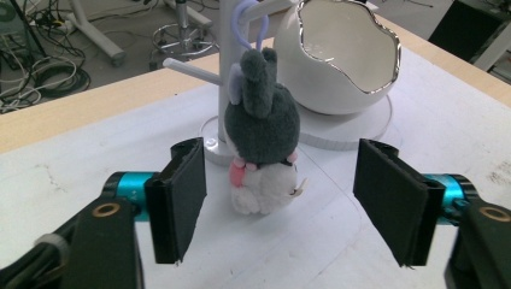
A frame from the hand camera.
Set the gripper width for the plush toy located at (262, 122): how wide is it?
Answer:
I'd put it at 5.1 centimetres.
